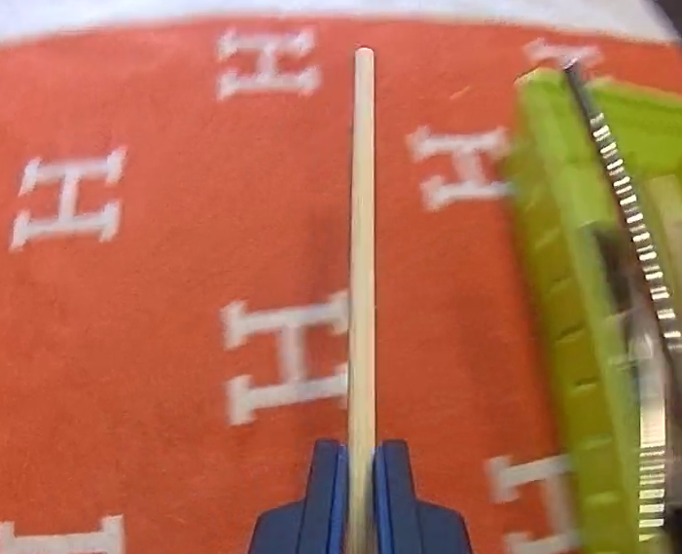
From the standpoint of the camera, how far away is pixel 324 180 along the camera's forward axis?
245 millimetres

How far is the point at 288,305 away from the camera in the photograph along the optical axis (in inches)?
8.52

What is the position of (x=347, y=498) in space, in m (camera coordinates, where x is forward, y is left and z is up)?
(0.106, -0.001, -0.041)

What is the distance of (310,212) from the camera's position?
0.777 feet

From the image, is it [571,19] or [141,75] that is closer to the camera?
[141,75]

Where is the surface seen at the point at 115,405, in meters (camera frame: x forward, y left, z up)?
(0.190, 0.077, -0.043)

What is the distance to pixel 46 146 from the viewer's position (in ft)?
0.77

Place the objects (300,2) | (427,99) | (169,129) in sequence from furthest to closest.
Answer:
1. (300,2)
2. (427,99)
3. (169,129)

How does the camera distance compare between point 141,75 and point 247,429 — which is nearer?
point 247,429

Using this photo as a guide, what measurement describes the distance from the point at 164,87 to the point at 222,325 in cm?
12.2

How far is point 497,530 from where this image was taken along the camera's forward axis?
18.7cm

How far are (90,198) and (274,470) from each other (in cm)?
13.0

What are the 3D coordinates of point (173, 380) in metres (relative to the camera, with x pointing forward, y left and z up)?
(0.197, 0.057, -0.035)

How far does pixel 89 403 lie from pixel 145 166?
0.330ft

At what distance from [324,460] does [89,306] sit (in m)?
0.13

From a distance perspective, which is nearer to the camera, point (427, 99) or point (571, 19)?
point (427, 99)

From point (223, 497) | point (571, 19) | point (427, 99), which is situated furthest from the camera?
point (571, 19)

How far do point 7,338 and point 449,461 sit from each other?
0.541 ft

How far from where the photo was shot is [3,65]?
0.26 meters

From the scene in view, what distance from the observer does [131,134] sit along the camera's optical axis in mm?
243

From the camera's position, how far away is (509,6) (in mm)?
330

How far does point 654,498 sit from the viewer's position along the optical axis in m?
0.15

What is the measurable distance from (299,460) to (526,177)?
0.481 ft
